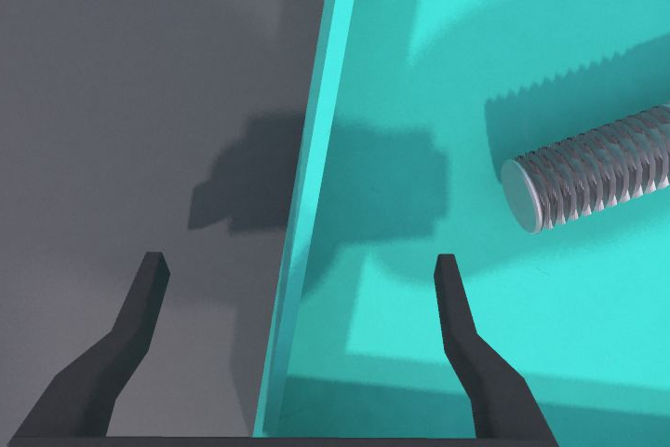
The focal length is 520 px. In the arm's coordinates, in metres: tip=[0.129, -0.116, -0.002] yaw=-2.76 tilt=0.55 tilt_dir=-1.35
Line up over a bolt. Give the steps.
Bolt: at (625, 157)
Going straight down, the gripper lands at: (300, 246)
Gap right in the picture: about 0.074 m
Gap up in the picture: about 0.028 m
Picture right, in the arm's axes = (cos(yaw), sin(yaw)) = (cos(-2.76), sin(-2.76)) = (-0.928, -0.372)
Picture up, in the arm's axes = (-sin(yaw), cos(yaw)) = (0.372, -0.928)
Move = gap right * picture right + gap up * picture up = 0.074 * (-0.928, -0.372) + 0.028 * (0.372, -0.928) = (-0.058, -0.054) m
New position = tip + move = (0.129, -0.116) + (-0.058, -0.054) = (0.071, -0.170) m
Distance to move = sqrt((-0.058)^2 + (-0.054)^2) = 0.079 m
Lined up before the move (within 0.02 m)? 0.079 >= 0.02, so no
